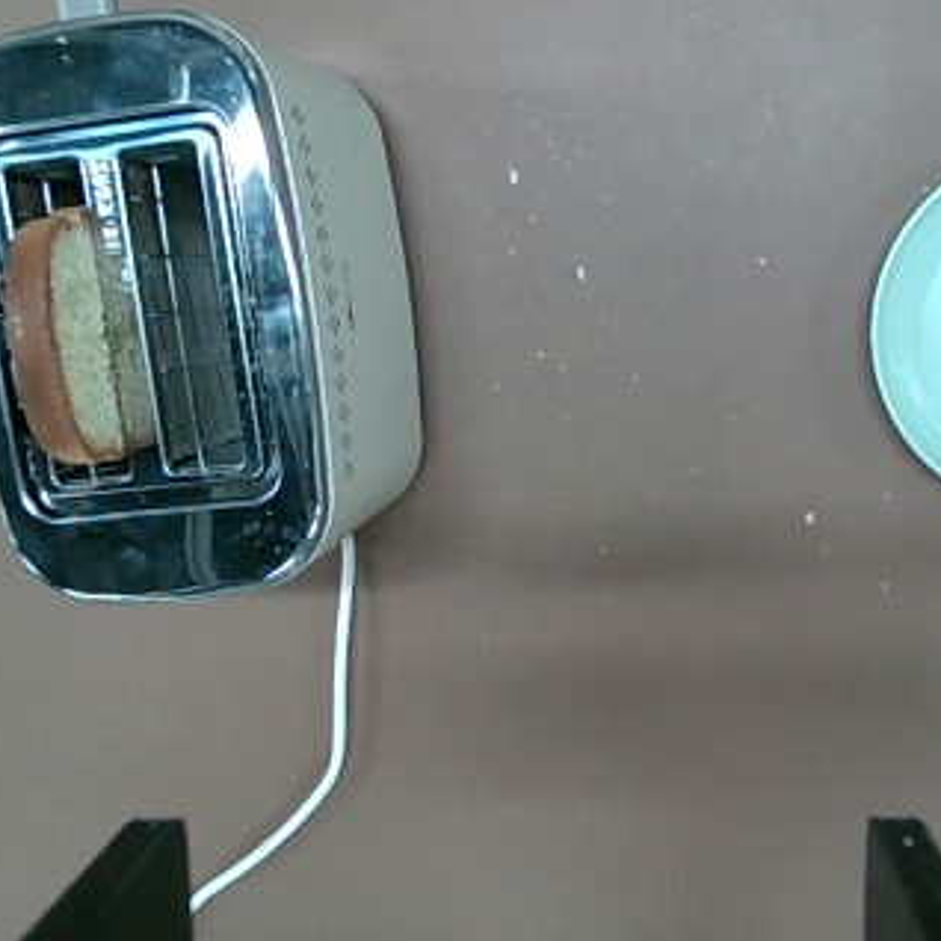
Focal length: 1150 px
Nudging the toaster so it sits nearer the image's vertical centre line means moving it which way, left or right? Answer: Right
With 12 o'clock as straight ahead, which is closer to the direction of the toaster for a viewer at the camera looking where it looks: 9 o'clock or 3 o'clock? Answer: 9 o'clock
